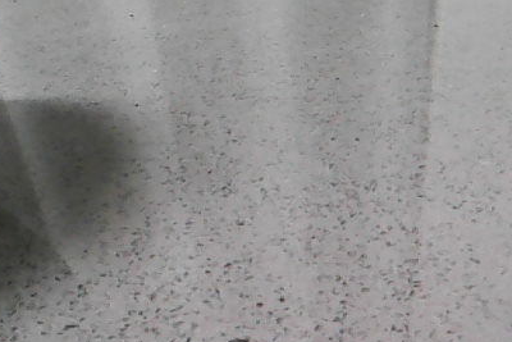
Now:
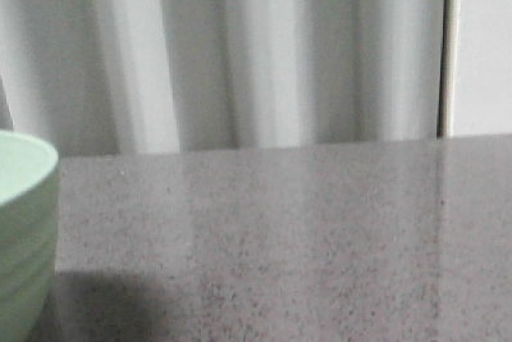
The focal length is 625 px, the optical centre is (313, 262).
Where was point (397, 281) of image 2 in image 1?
[384, 106]
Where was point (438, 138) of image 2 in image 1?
out of view
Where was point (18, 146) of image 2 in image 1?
out of view
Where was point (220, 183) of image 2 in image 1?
[190, 8]
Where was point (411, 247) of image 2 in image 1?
[400, 72]
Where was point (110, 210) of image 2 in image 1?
[67, 37]
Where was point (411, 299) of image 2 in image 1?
[399, 124]
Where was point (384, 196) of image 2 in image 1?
[372, 20]
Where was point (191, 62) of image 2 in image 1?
out of view
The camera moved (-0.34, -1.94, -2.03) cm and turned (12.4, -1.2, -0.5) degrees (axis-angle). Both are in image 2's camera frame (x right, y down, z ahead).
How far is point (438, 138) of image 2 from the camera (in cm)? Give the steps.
Match in image 1: out of view, so can't triangulate
Depth ≈ 64.8 cm
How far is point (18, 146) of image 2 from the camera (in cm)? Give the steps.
Match in image 1: out of view, so can't triangulate
Depth ≈ 29.8 cm
